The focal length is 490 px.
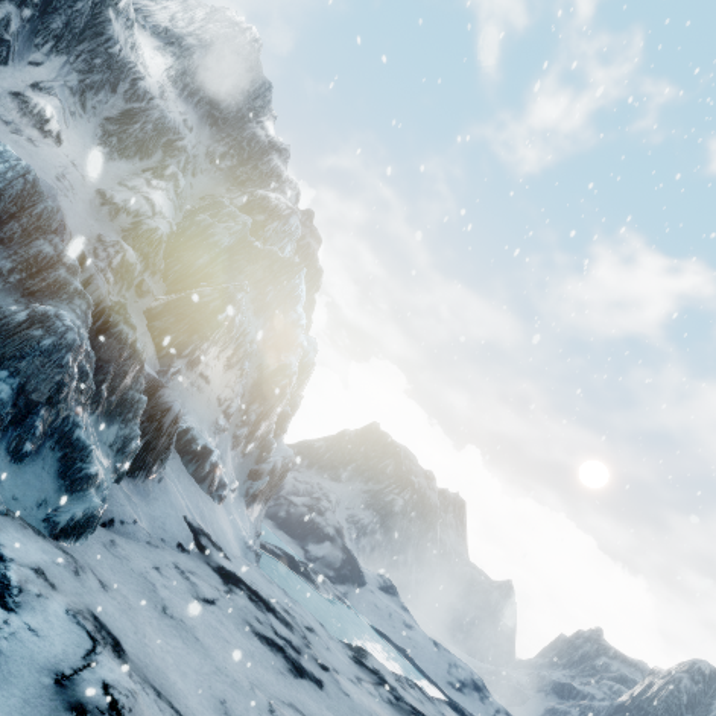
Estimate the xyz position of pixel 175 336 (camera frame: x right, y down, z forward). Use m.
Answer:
(-8.56, -0.97, 22.53)

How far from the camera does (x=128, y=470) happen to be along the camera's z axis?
46.0 feet

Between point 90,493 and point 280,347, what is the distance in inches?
778

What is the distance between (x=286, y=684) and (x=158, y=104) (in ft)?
96.5

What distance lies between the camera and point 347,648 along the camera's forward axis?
21517 mm

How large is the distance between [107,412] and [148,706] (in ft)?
26.3

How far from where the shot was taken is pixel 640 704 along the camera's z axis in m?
61.9

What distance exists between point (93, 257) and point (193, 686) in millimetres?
16782

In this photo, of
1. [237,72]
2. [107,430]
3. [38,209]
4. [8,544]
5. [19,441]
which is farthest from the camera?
[237,72]

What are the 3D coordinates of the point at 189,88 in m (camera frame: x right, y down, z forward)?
(-11.70, -18.50, 33.73)

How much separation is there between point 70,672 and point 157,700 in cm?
145

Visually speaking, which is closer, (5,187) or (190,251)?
(5,187)

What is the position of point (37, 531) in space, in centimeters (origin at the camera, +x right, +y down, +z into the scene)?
(-563, 304, 829)

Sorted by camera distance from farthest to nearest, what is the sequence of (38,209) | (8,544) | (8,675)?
1. (38,209)
2. (8,544)
3. (8,675)

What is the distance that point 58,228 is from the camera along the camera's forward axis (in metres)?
11.1

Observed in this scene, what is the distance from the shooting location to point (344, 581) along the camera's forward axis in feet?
165

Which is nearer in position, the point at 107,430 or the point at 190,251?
the point at 107,430

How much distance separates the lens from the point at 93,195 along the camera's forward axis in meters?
22.0

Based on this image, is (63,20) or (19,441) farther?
(63,20)

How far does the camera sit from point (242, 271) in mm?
27999

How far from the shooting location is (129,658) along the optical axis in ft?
23.0

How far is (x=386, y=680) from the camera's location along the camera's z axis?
1928 centimetres

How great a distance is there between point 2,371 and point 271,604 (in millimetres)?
10673
